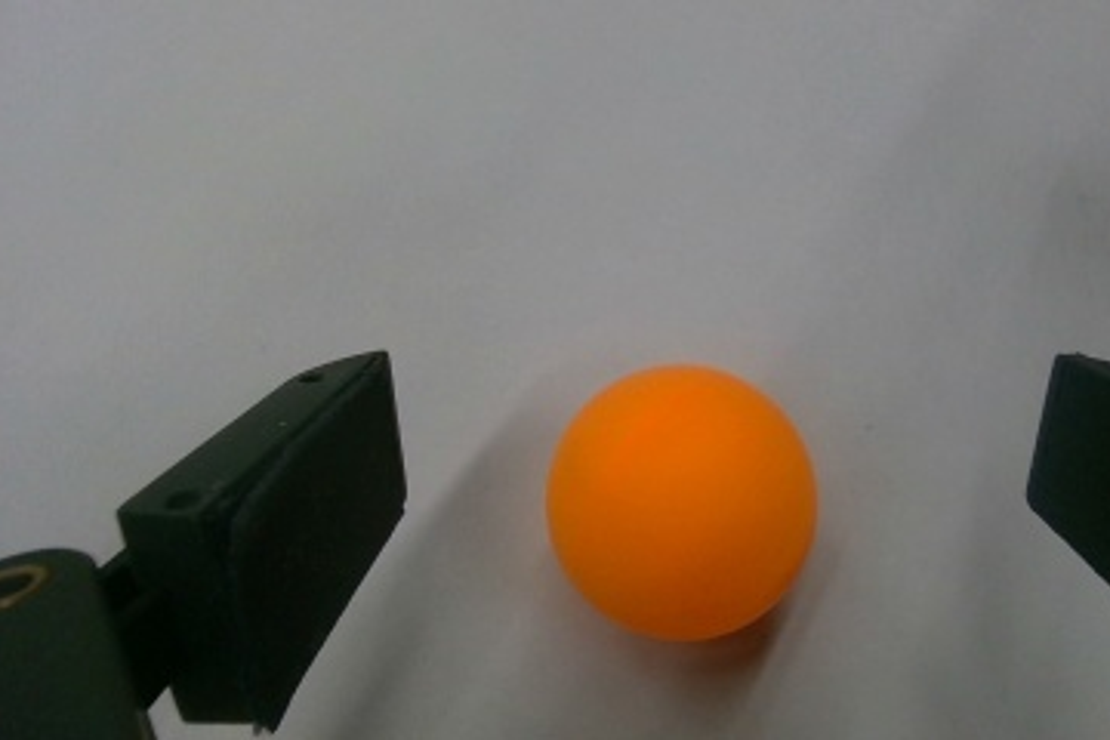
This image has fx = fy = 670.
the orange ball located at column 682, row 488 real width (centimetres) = 3.8
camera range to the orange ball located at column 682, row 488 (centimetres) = 8.6
